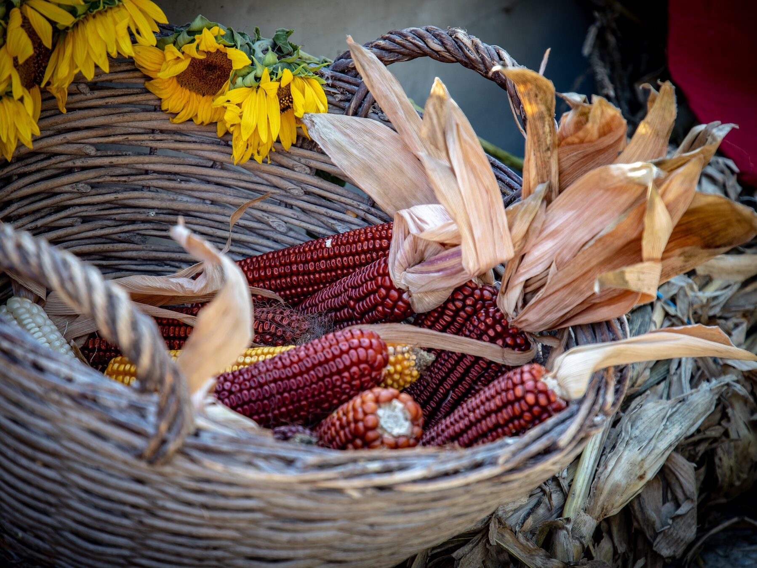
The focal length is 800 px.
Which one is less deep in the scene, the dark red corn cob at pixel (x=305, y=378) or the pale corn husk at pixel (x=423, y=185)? The dark red corn cob
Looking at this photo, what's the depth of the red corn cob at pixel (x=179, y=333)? 0.587m
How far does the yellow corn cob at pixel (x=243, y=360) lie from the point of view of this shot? 0.535m
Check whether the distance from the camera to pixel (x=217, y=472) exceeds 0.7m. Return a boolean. False
